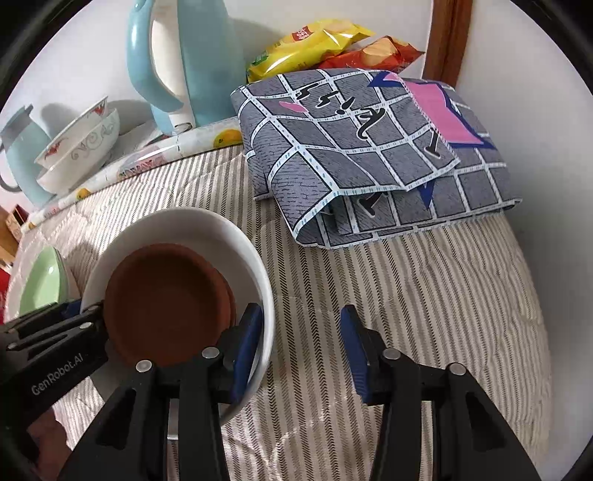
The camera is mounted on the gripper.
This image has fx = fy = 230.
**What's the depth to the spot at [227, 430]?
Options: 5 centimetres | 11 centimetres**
11 centimetres

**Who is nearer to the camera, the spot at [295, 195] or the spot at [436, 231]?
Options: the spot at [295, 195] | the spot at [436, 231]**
the spot at [295, 195]

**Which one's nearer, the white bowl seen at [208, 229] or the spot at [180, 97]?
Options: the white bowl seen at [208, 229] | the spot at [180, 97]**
the white bowl seen at [208, 229]

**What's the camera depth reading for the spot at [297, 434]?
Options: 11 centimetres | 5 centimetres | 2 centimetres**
11 centimetres

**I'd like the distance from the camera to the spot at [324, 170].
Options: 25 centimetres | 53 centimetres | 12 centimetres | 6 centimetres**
12 centimetres

